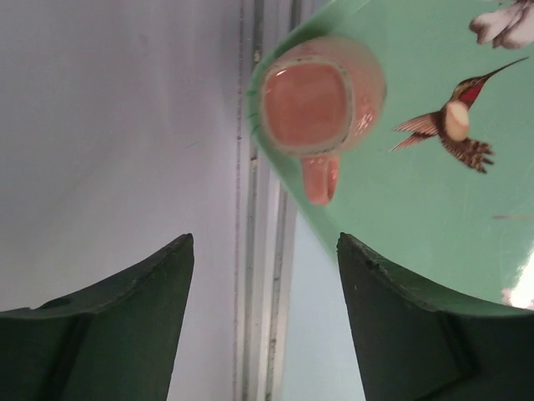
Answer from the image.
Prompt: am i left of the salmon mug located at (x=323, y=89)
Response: yep

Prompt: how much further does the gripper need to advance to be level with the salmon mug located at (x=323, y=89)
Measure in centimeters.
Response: 4.2 centimeters

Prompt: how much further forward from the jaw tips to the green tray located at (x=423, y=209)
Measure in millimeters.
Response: 58 millimeters

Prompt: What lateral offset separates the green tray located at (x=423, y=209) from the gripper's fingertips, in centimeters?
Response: right: 10.9 centimeters

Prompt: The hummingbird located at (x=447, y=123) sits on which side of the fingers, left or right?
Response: right

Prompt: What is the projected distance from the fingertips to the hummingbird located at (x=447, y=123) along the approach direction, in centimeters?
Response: 8.5 centimeters

